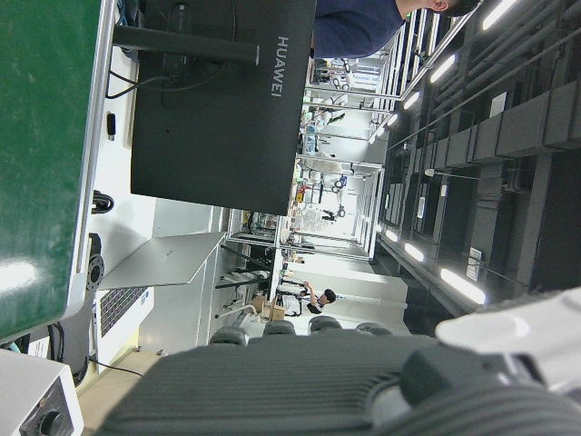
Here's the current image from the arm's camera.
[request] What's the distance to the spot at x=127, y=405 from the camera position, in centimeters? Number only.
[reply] 8.7
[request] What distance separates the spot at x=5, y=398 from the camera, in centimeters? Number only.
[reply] 40.1
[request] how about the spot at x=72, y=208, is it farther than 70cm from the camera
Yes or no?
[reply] no
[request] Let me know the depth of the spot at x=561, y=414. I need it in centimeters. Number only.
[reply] 6.8
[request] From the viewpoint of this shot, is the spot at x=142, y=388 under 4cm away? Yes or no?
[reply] no
